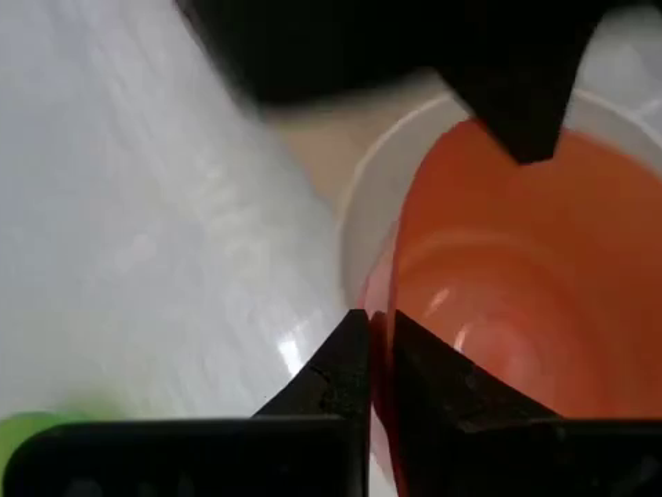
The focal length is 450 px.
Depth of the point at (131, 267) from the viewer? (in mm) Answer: 354 mm
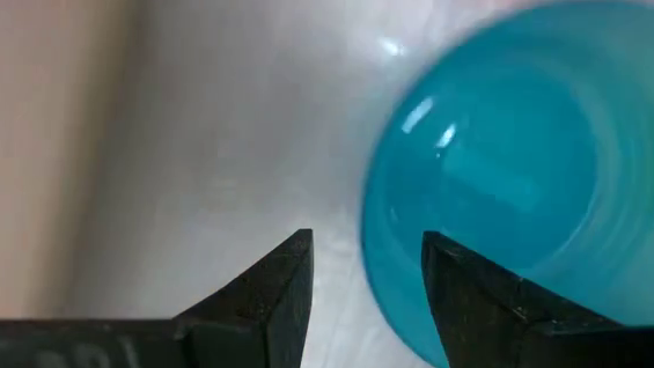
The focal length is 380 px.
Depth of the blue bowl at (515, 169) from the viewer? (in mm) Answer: 150 mm
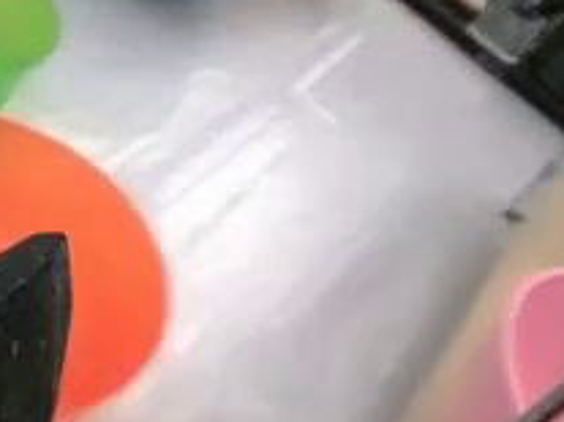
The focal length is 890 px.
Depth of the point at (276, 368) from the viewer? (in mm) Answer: 360 mm
